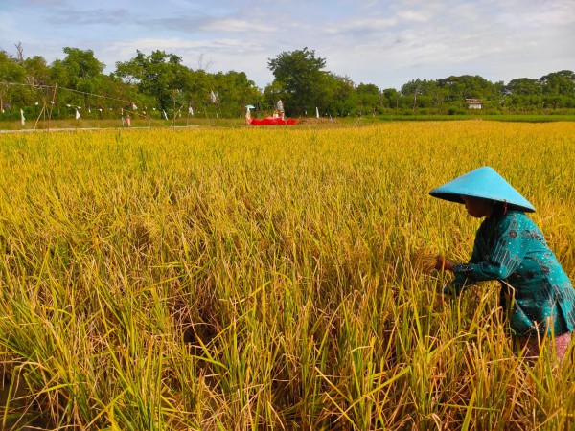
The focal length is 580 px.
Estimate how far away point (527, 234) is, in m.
2.497
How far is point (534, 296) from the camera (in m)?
2.501
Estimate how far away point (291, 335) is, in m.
2.488
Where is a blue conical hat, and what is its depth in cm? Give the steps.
Pixel: (482, 189)
Opposite edges: (429, 192), (534, 207)
Apparent size = sqrt((534 - 429)**2 + (207 - 192)**2) = 106 px
Real size ~ 45.0 cm
Depth = focal length * real size / apparent size = 580 * 45.0 / 106 = 246.2 cm
